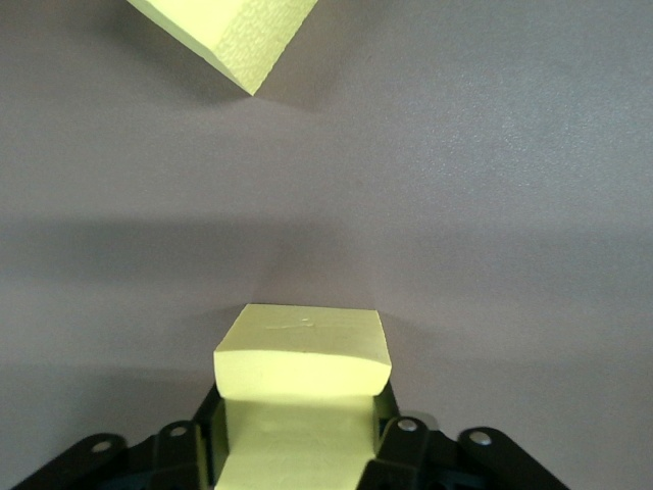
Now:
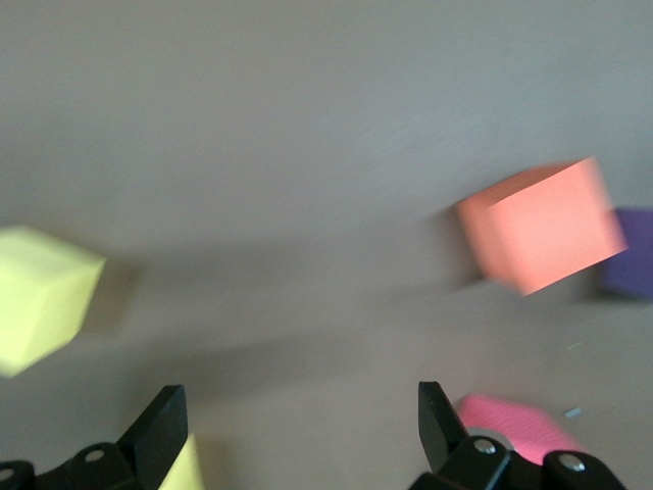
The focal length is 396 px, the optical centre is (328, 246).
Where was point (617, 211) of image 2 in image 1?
out of view
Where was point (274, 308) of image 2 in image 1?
[586, 124]
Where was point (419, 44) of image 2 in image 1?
out of view
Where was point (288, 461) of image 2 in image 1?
[522, 385]
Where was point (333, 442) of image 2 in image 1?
[602, 372]
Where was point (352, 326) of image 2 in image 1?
out of view
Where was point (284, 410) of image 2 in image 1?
[544, 300]
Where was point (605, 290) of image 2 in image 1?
out of view
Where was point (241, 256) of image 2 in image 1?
[561, 19]
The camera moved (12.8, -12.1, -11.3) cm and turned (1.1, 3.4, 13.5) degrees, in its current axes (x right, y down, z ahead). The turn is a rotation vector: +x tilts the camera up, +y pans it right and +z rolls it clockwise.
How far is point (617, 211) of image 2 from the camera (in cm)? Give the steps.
Same point in image 1: out of view, so can't triangulate
Depth ≈ 29.3 cm
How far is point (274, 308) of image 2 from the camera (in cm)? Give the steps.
Same point in image 1: (586, 124)
Lens distortion: small
Without the rotation = (586, 124) rotated by (-1.1, -3.4, -13.5) degrees = (520, 84)
Shift in x = 520 - 274 = 246 px
Pixels from centre = 520 - 328 = 192 px
Depth = (focal length · move right - pixels from centre · move ahead) / shift = (396 · 12.8 - 192 · (-11.3)) / 246 = (5068.8 - (-2169.6)) / 246 = 7238.4 / 246 = 29.4 cm
